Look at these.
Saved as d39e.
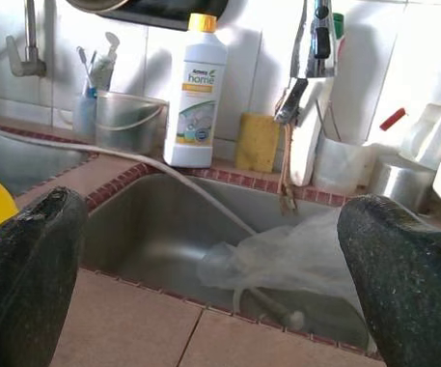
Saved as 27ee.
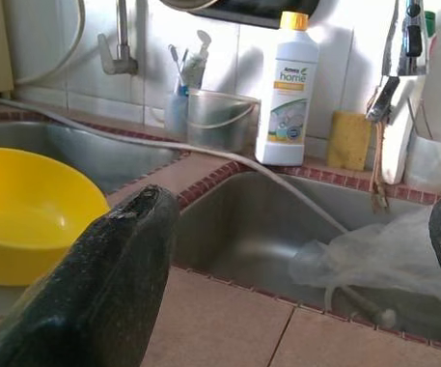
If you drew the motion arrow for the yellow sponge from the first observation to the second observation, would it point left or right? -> right
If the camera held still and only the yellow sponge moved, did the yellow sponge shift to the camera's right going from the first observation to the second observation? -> yes
